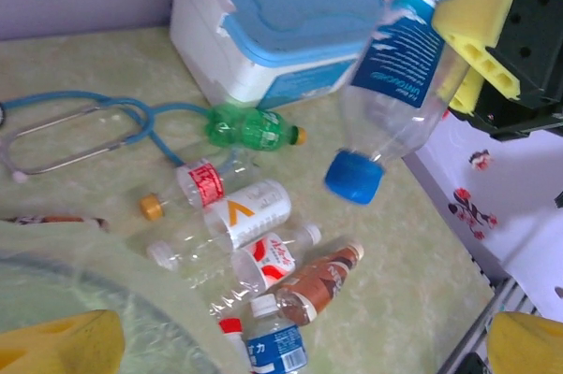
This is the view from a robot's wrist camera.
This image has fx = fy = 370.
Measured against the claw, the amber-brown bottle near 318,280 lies right.
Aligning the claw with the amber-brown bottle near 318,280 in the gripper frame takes 0.018 m to the right and 0.255 m down.
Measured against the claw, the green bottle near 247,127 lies left.
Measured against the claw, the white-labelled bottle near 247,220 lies left.
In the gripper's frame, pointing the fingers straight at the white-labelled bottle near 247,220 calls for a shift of 0.071 m to the left and 0.179 m down.
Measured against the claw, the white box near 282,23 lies left.
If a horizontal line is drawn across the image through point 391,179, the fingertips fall below it.
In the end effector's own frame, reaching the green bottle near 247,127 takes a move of 0.083 m to the left, 0.103 m down and 0.430 m forward.
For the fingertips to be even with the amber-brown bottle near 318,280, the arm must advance 0.285 m.
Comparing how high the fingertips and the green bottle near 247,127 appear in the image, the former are lower.
